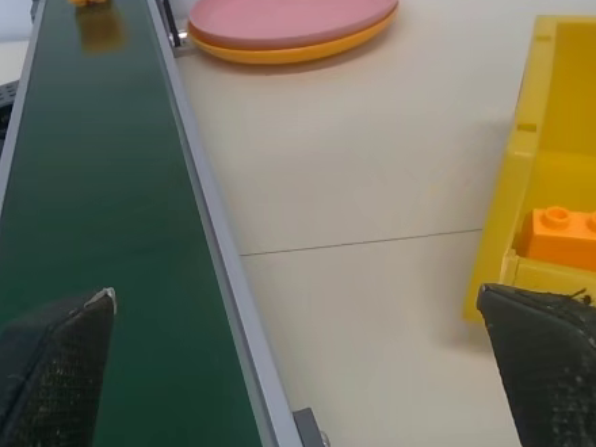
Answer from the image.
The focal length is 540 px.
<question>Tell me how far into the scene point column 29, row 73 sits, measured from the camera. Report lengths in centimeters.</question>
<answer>Roughly 38.4 cm.</answer>
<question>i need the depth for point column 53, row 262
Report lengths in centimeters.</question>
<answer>It's roughly 20.7 cm from the lens.</answer>
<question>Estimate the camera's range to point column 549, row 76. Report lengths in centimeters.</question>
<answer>About 25.8 cm.</answer>
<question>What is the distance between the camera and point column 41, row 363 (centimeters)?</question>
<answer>Approximately 6.6 cm.</answer>
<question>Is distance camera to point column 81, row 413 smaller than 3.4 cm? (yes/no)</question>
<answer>No.</answer>
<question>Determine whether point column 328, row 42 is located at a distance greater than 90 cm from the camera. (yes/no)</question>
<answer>No.</answer>
